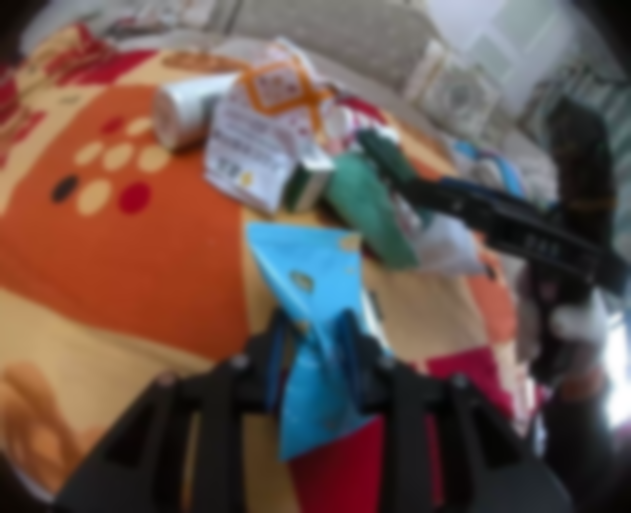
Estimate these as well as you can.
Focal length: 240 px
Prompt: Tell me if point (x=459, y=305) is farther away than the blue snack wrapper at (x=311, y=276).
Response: yes

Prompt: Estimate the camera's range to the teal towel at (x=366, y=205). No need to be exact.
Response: approx. 185 mm

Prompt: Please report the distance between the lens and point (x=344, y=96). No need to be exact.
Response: approx. 139 mm

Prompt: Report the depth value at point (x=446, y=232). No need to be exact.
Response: approx. 183 mm

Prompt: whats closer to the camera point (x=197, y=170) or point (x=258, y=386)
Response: point (x=258, y=386)

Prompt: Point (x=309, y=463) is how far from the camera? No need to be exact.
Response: approx. 107 mm

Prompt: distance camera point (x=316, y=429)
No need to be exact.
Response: approx. 93 mm

